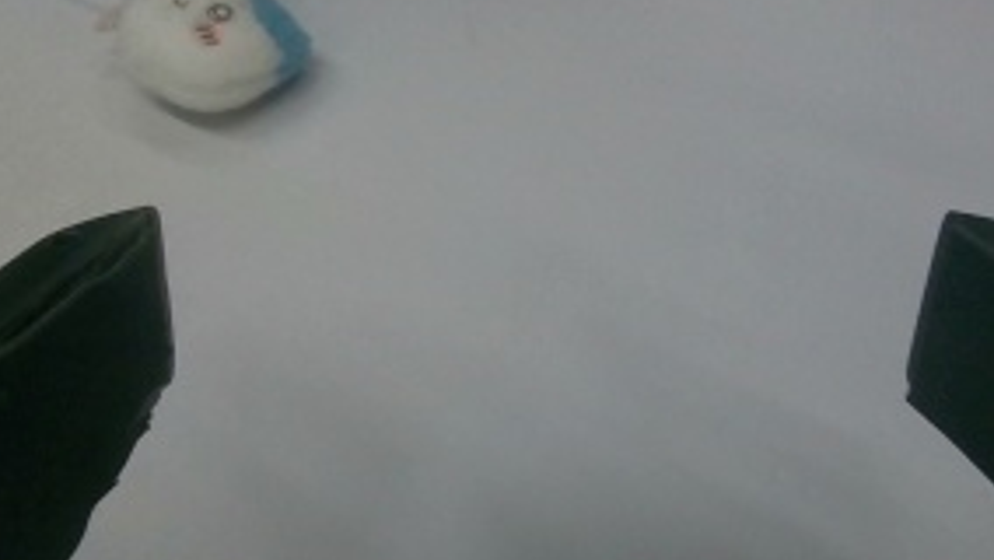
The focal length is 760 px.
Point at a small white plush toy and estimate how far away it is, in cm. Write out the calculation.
Position in the image: (211, 43)
Edges: (136, 78), (272, 0)
Apparent size = √((272 - 136)² + (78 - 0)²) = 157 px
Actual size ≈ 5.0 cm
Distance = focal length × actual size / apparent size = 760 × 5.0 / 157 = 24.2 cm
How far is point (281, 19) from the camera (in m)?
0.250
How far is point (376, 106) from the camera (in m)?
0.257
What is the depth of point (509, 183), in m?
0.230
